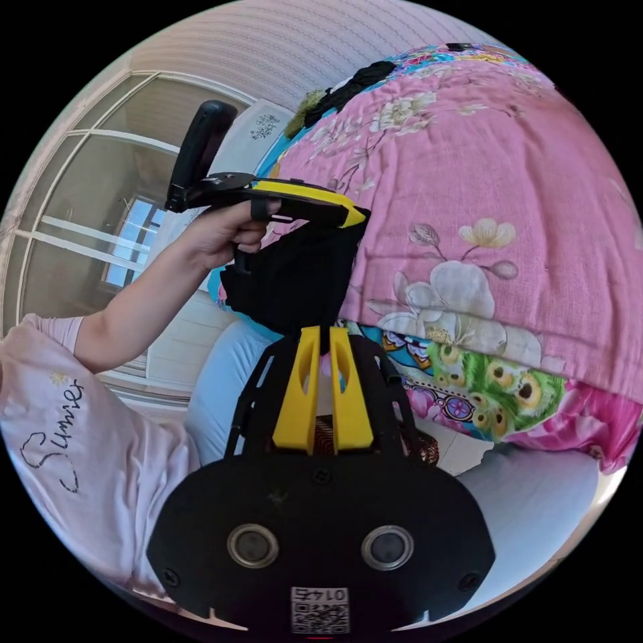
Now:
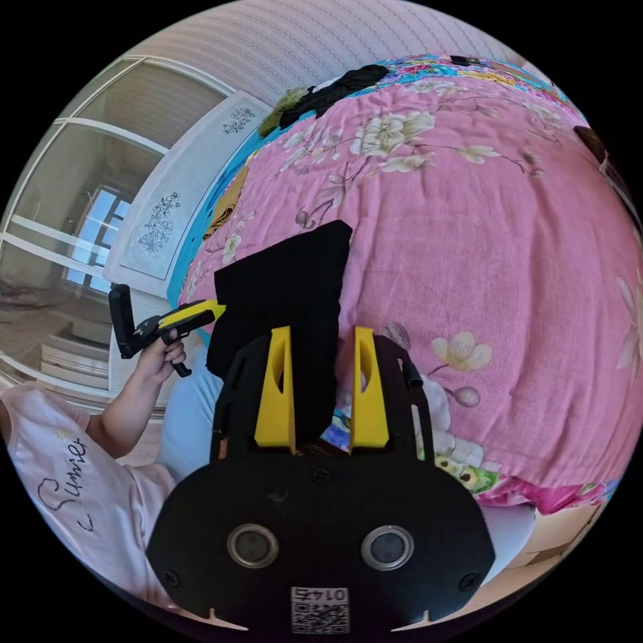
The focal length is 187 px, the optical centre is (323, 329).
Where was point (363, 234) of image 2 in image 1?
[386, 179]
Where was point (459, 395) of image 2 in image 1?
[496, 269]
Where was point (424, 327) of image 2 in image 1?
[449, 221]
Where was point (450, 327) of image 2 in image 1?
[471, 217]
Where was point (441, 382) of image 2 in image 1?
[476, 262]
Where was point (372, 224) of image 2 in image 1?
[393, 170]
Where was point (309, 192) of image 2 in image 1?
[338, 165]
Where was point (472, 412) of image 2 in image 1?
[514, 284]
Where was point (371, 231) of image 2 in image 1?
[392, 175]
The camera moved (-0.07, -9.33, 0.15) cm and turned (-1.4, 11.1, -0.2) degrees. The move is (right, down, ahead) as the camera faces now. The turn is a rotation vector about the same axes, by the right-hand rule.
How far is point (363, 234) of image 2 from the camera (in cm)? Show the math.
Same point in image 1: (386, 179)
Lens distortion: too large to triangulate
Depth by eye ≈ 20.0 cm
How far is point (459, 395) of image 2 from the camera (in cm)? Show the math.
Same point in image 1: (496, 269)
Lens distortion: too large to triangulate
Depth by eye ≈ 11.5 cm
